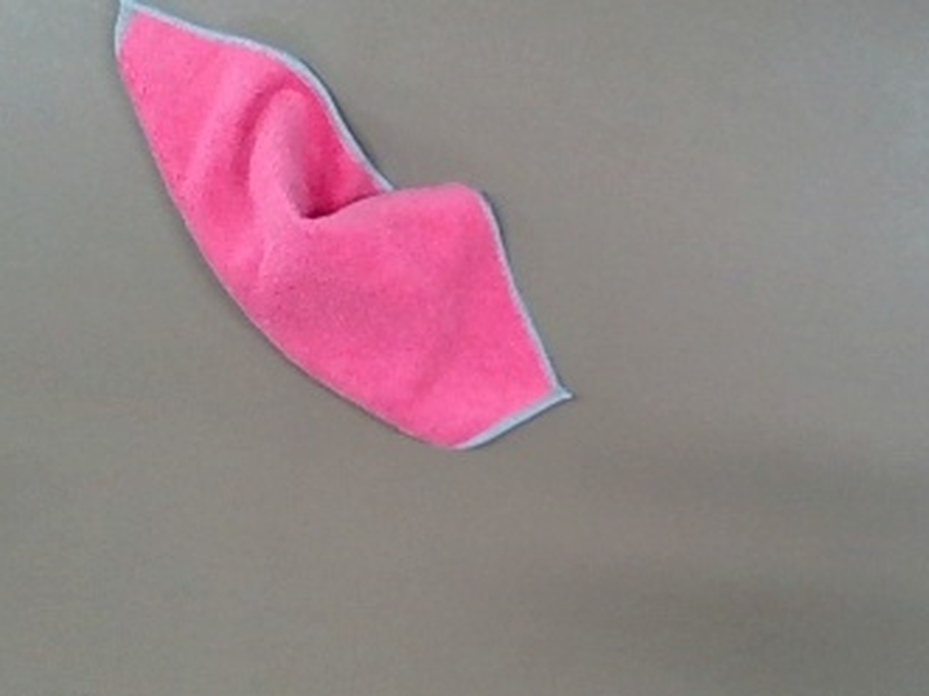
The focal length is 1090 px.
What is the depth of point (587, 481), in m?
0.581
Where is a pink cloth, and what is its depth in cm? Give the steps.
Position in the image: (371, 282)
Opposite edges: (130, 92), (557, 402)
Apparent size = √((557 − 130)² + (402 − 92)²) = 528 px
Physical size ≈ 26.7 cm
Depth = focal length × physical size ÷ apparent size = 1090 × 26.7 ÷ 528 = 55.1 cm
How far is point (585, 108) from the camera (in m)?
0.553
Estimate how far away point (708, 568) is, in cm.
59.1
